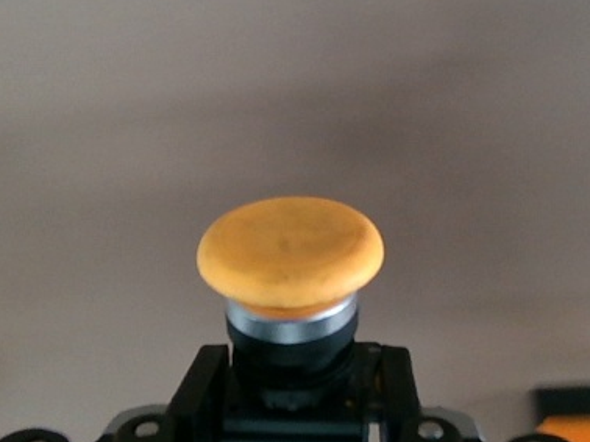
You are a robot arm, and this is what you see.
I want to know how far the surface at (197, 152) is from the round orange-yellow mushroom cap located at (291, 252).
a: 259 mm b: 887 mm c: 480 mm
a: 259 mm
I want to know how far the surface at (323, 417) is from the surface at (77, 156).
a: 207 mm b: 306 mm
b: 306 mm
I want to know how far the surface at (337, 177) is from the surface at (498, 431).
a: 115 mm b: 240 mm
b: 240 mm
I want to know how far the surface at (95, 361) is from the surface at (175, 416).
a: 245 mm b: 379 mm
b: 379 mm
So how far away from us is the round orange-yellow mushroom cap located at (291, 252) in this picture?
a: 129 mm b: 61 mm
a: 129 mm
Tell me the distance between the camera and the surface at (323, 417).
a: 135 mm b: 194 mm c: 279 mm
a: 135 mm
Need to know if the surface at (498, 431) is further from the camera than the surface at (197, 152).
a: Yes b: No
a: Yes
Is the camera closer to the surface at (77, 156) than to the surface at (95, 361)?
a: Yes b: No
a: Yes
